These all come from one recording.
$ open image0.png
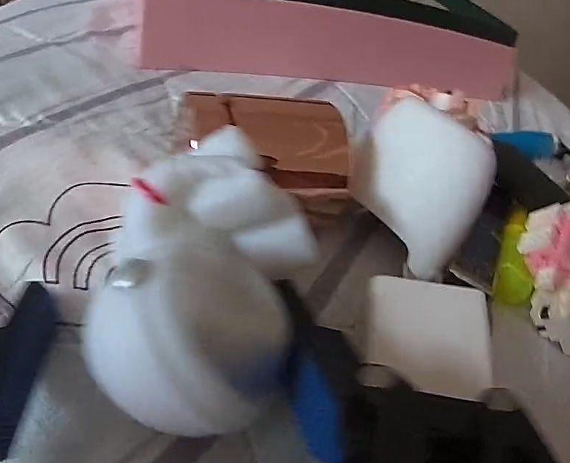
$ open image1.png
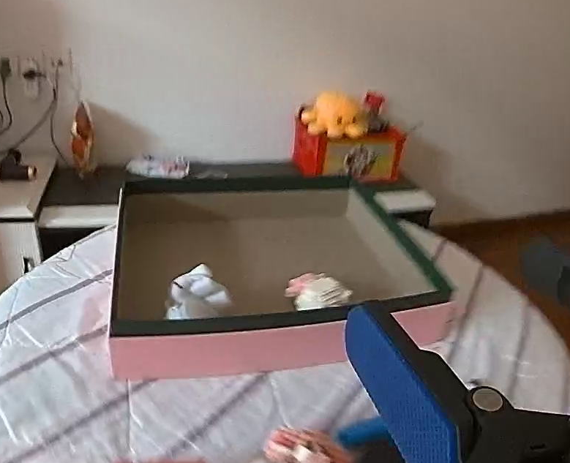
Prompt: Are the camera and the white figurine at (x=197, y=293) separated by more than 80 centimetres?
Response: no

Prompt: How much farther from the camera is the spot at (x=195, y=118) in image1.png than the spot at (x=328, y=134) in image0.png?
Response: 124 centimetres

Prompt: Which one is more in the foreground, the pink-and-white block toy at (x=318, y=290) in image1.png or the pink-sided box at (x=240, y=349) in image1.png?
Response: the pink-sided box

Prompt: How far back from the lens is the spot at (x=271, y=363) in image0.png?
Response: 9 centimetres

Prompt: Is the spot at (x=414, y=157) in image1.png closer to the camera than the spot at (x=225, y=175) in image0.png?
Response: no

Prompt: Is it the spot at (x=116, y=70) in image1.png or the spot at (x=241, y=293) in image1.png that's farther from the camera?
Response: the spot at (x=116, y=70) in image1.png

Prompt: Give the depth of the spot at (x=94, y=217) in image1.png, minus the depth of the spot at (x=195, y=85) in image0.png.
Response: 87 centimetres

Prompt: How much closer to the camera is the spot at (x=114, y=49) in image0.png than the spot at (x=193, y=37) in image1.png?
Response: 103 centimetres

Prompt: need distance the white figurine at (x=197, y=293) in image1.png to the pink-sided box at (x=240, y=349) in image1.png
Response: 6 centimetres

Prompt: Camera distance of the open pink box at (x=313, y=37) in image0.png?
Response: 24 centimetres

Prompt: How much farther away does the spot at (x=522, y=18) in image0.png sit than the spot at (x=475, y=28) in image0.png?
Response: 147 centimetres

